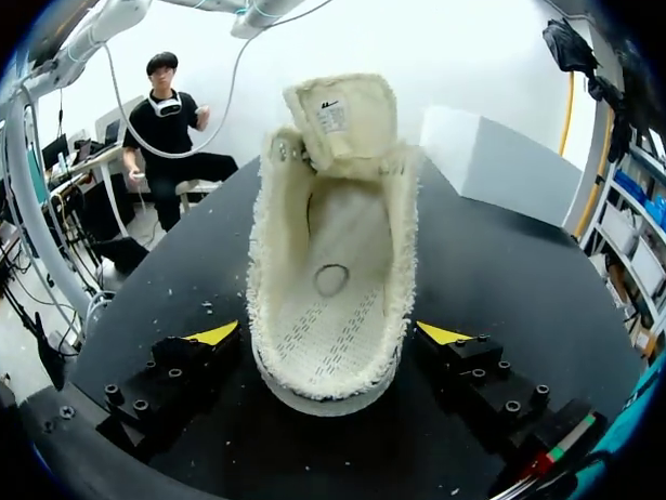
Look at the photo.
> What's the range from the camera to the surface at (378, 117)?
It's about 14.8cm away.
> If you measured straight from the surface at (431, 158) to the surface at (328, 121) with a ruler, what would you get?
I'd say 42.9cm.
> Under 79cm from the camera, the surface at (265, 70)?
No.
